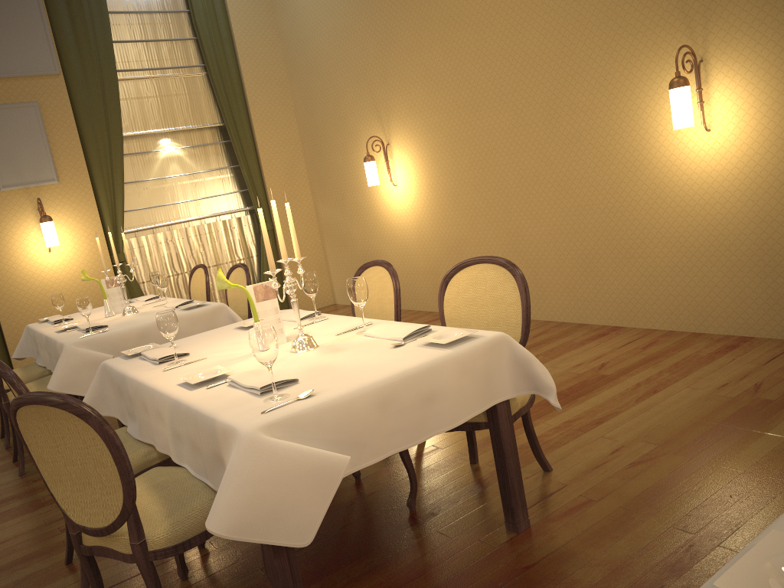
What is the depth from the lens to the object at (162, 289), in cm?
497.4
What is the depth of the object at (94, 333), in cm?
420.9
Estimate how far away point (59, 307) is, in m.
5.026
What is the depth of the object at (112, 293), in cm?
507.4
